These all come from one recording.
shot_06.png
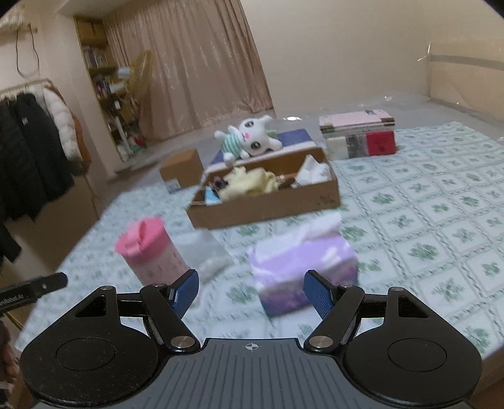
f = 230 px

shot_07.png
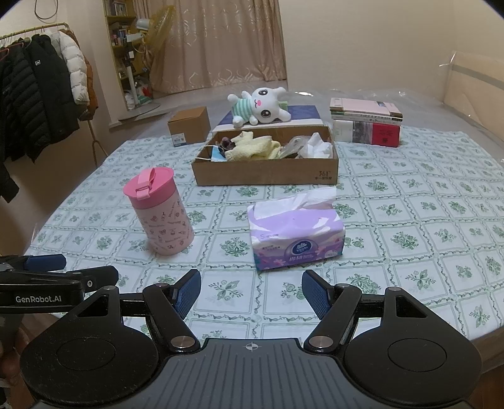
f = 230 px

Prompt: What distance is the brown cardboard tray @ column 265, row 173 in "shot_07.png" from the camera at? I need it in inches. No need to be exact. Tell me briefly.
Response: 20in or so.

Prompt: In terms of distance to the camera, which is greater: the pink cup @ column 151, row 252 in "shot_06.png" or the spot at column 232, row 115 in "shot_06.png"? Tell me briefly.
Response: Farther: the spot at column 232, row 115 in "shot_06.png"

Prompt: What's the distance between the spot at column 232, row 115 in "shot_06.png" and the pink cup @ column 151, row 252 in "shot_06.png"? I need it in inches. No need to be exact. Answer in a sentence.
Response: I get 83in.

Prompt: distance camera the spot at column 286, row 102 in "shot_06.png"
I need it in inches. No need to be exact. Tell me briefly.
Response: 55in.

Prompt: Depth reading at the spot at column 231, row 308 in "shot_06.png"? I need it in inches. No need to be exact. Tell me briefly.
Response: Roughly 13in from the viewpoint.

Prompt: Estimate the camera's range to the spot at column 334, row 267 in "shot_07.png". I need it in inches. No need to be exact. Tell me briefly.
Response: 13in or so.

